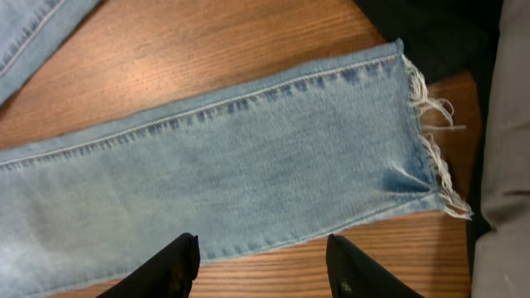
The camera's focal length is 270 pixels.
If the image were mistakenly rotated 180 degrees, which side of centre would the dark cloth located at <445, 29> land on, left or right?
left
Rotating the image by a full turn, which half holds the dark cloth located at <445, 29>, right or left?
right
